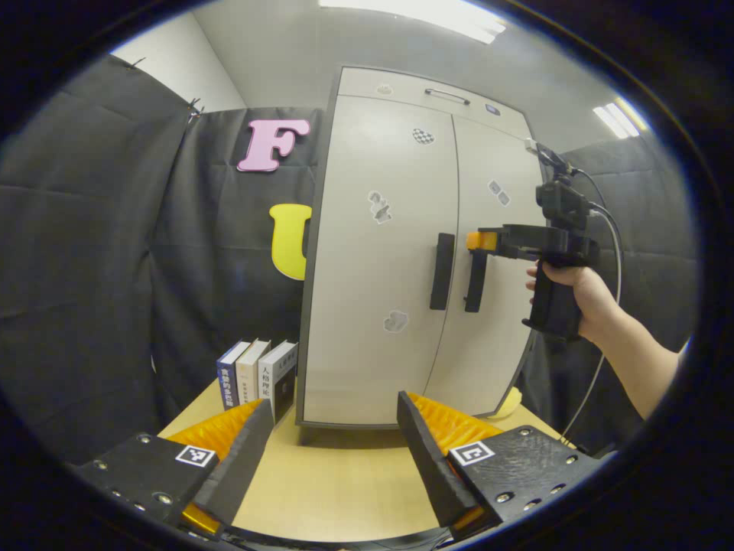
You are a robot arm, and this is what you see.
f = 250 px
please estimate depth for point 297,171 84.9 cm.
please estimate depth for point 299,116 88.8 cm.
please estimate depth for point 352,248 41.6 cm.
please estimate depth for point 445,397 48.1 cm.
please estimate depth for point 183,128 66.8 cm.
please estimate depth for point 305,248 83.6 cm.
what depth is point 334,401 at 44.5 cm.
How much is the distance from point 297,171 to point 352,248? 64.1 cm.
